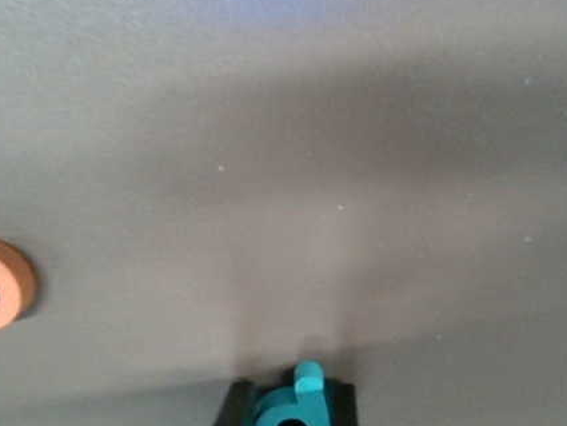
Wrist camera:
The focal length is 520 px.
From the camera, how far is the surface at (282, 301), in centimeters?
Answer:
I'd estimate 15.0cm.
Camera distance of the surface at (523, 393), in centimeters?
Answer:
Roughly 15.5cm.
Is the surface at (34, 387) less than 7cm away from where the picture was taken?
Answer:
No
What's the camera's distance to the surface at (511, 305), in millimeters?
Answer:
Around 146mm.
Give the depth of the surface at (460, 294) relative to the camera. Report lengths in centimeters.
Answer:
Estimated at 14.6cm.
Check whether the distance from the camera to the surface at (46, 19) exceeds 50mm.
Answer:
Yes
